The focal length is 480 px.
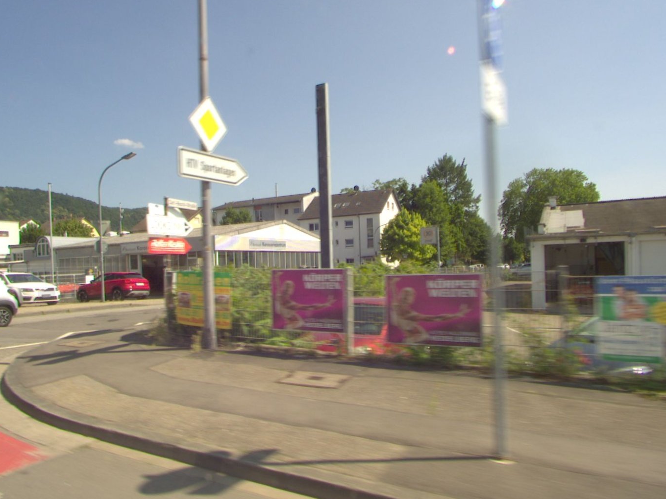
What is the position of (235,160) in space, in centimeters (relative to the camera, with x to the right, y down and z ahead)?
(-155, -136, 759)

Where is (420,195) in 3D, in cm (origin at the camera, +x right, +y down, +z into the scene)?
(1391, -829, 7935)

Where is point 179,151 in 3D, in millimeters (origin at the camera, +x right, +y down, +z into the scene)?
(-2103, -1294, 6462)

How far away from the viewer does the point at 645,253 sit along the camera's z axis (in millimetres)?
21969

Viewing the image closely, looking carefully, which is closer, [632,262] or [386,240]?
[632,262]

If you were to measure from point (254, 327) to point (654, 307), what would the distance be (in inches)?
197

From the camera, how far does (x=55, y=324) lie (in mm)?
12655

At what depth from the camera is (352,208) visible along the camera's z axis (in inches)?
2863

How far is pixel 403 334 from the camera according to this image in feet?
20.1

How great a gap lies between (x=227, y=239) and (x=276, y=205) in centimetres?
4162

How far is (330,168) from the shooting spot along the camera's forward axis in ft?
45.3

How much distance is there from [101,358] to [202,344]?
145 cm

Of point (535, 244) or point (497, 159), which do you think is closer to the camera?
point (497, 159)

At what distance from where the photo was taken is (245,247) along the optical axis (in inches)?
1580

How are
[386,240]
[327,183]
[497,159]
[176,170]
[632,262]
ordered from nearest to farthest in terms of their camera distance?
[497,159] → [176,170] → [327,183] → [632,262] → [386,240]

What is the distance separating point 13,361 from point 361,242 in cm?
6465

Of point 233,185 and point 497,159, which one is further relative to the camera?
point 233,185

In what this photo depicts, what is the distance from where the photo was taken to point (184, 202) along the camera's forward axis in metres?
9.70

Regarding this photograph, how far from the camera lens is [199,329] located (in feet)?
25.0

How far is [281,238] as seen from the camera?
149 ft

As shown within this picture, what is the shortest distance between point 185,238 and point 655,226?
25.4 m

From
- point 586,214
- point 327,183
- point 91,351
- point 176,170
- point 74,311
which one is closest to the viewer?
point 176,170

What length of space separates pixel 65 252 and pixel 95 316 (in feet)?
115
